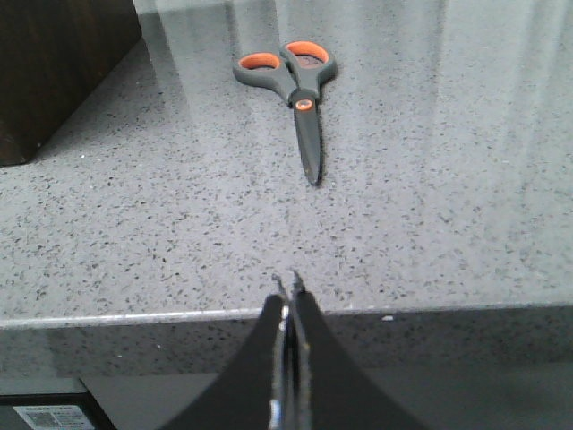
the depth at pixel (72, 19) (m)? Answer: 0.336 metres
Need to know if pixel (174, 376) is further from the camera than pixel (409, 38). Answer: No
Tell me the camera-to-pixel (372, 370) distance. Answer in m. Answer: 0.179 metres
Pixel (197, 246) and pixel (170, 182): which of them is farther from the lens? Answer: Pixel (170, 182)
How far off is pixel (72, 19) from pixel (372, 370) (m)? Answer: 0.327 metres
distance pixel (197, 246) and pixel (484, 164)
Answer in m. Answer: 0.153 metres
